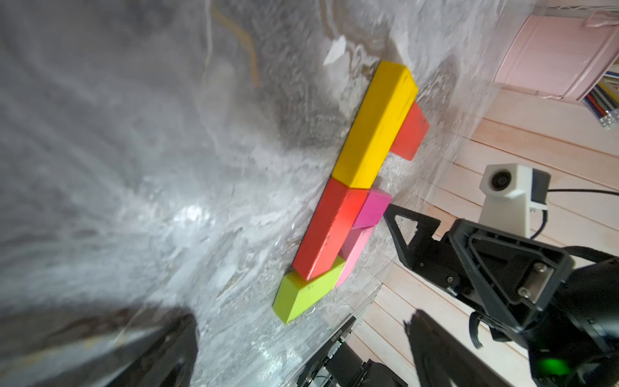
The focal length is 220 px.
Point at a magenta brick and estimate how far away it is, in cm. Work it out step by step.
Pixel: (379, 199)
Edges: (364, 227), (382, 190)
Span in the image = √((382 − 364)² + (227 − 190)²) = 41 px
True span ≈ 3.0 cm
Depth = focal length × true span / span in the image = 220 × 3.0 / 41 = 16.1 cm
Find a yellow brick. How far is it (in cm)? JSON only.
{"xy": [392, 90], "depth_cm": 10.3}
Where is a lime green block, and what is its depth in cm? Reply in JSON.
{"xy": [299, 293], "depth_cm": 13.6}
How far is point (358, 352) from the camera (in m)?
0.746
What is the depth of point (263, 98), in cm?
6.9
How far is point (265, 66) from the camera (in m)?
0.064
